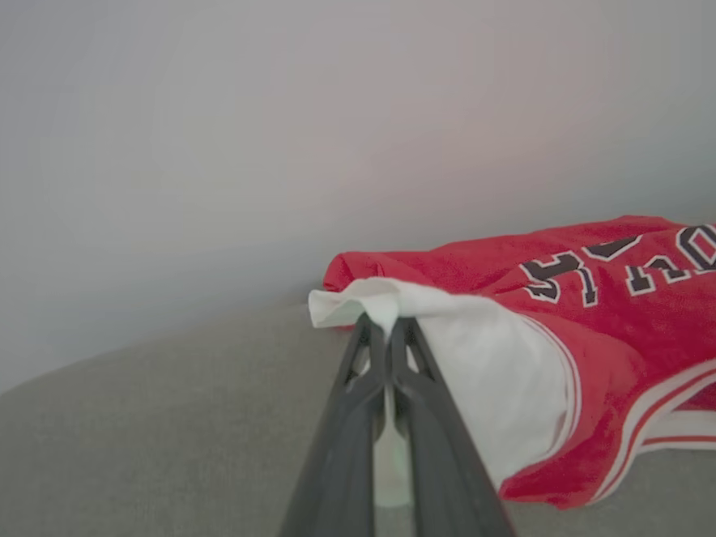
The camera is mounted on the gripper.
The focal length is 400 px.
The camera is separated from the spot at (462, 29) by 0.287 m.
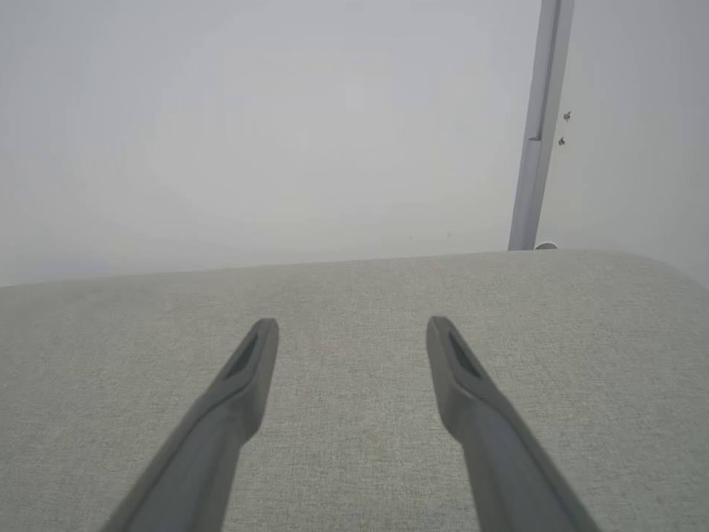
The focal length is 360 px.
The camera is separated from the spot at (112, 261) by 0.664 m.
